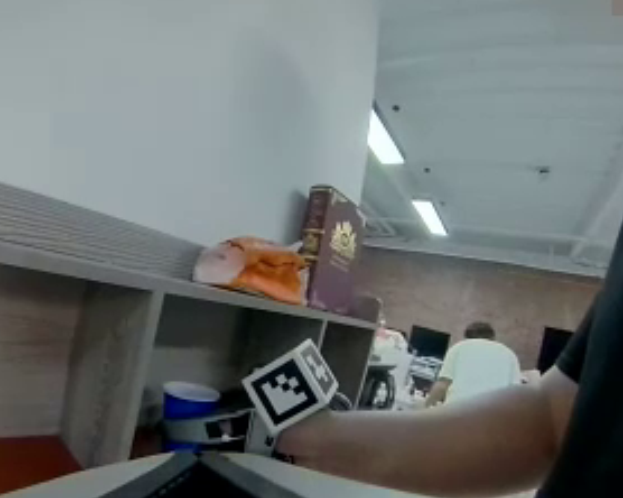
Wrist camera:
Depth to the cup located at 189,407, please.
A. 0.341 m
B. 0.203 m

A

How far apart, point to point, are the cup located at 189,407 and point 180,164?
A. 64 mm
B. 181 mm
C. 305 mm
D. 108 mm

C

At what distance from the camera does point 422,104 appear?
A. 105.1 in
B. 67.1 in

A

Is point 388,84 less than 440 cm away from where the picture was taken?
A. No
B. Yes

B

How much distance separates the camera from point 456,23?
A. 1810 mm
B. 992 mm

A

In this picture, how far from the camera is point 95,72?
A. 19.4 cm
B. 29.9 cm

B

